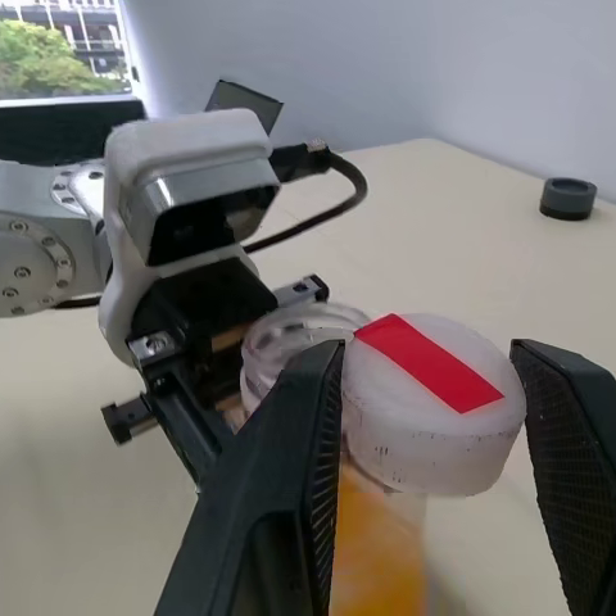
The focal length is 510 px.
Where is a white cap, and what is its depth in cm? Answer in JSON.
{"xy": [411, 439], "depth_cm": 8.4}
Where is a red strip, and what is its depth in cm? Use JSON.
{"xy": [433, 366], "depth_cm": 9.5}
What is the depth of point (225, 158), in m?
0.142
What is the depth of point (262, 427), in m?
0.068
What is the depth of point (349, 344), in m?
0.101
